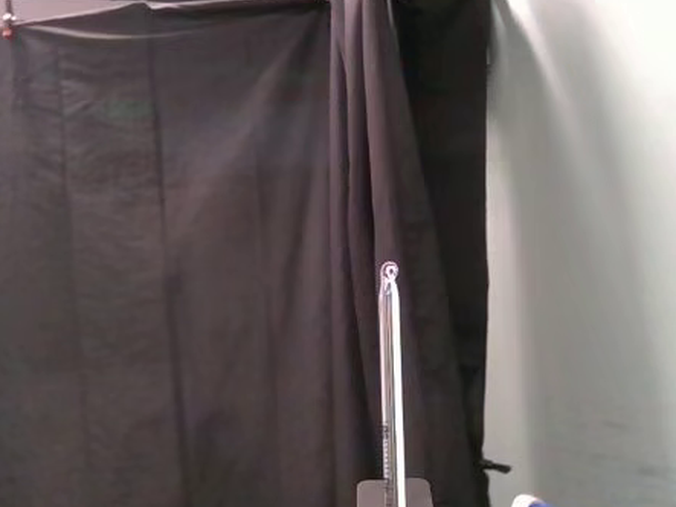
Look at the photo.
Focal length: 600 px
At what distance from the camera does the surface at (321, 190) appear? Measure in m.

1.226 m

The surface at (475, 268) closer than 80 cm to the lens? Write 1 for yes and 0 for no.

0

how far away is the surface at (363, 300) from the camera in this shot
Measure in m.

0.991 m

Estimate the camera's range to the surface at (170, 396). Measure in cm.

114.7 cm

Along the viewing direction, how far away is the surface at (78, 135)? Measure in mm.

1251 mm

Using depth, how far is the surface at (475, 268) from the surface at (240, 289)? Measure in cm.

46.9 cm

